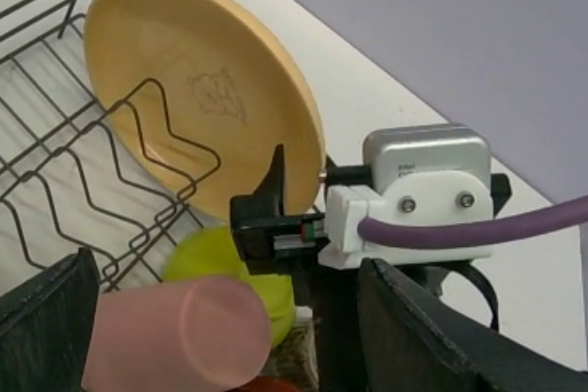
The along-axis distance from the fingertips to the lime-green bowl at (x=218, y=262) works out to 164 millimeters.
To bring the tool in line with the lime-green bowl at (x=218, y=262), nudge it left.
